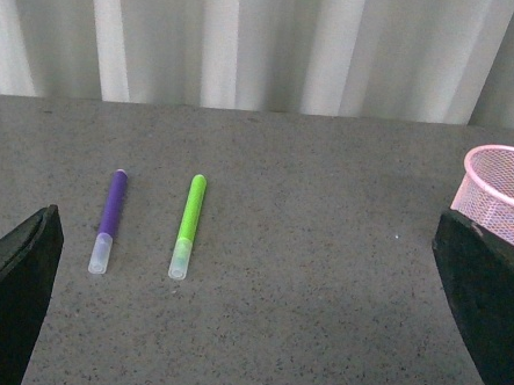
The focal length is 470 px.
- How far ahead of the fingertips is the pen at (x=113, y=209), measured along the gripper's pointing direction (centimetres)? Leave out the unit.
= 28.6
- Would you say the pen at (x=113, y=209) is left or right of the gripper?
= left
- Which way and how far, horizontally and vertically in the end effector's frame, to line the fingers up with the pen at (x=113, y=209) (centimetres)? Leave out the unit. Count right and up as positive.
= -9.7, -23.3
